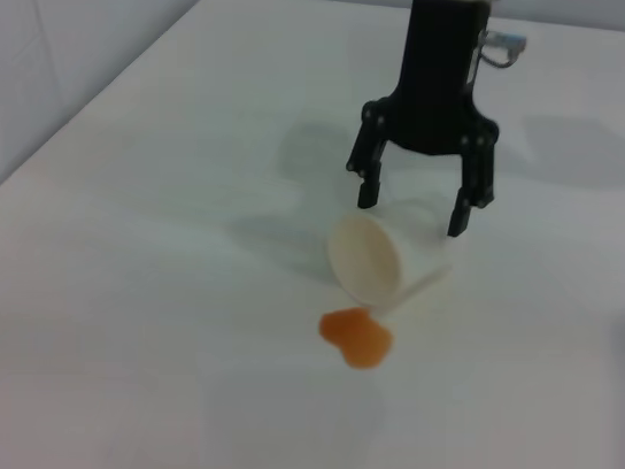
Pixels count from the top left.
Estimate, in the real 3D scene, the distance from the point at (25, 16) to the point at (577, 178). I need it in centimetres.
50.5 cm
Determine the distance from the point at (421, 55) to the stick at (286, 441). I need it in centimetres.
not in this picture
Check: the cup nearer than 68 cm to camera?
yes
